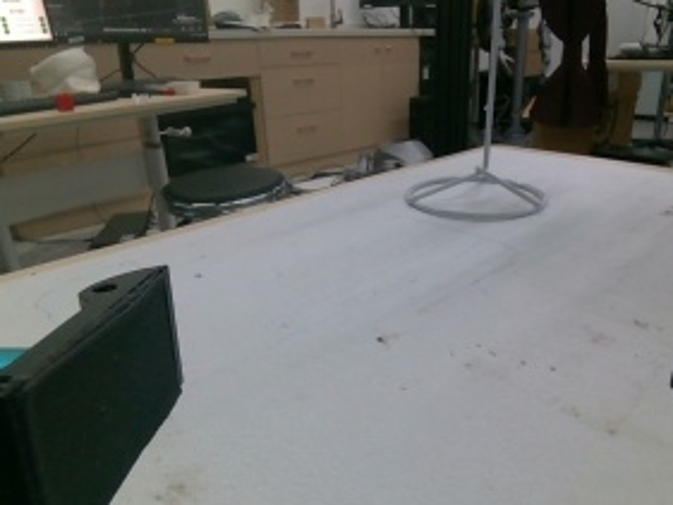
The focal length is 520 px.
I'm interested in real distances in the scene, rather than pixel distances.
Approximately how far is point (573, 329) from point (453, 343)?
2.75 inches

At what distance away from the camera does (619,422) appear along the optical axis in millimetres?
211

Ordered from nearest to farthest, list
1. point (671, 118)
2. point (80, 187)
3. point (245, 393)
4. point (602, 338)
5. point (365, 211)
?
1. point (245, 393)
2. point (602, 338)
3. point (365, 211)
4. point (80, 187)
5. point (671, 118)

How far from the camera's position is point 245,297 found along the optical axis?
1.114 feet

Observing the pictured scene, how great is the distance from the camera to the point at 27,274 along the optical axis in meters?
0.406

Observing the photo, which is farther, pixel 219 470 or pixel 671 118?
pixel 671 118

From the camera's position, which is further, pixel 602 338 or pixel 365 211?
pixel 365 211

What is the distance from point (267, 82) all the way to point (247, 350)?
2846 mm

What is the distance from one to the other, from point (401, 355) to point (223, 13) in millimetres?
3007

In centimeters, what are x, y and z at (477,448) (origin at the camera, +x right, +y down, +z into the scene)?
(5.7, 7.9, 20.4)

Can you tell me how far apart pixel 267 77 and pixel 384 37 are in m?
0.879

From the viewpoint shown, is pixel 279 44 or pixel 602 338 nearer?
pixel 602 338

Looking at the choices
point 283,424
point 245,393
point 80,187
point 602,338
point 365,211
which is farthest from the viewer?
point 80,187

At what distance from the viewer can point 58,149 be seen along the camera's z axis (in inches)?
87.46

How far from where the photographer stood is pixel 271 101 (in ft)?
9.775

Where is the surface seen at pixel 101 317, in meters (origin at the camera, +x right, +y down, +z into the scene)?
(-0.032, 0.009, 0.073)

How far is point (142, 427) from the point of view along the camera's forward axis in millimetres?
79

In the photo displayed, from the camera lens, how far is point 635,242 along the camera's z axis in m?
0.389

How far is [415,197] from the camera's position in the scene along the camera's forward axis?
20.11 inches

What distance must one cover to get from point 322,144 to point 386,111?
553 mm

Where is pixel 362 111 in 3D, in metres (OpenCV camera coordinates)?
(0.176, -0.913, 3.373)

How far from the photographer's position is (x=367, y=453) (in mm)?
207

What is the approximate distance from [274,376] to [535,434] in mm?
124
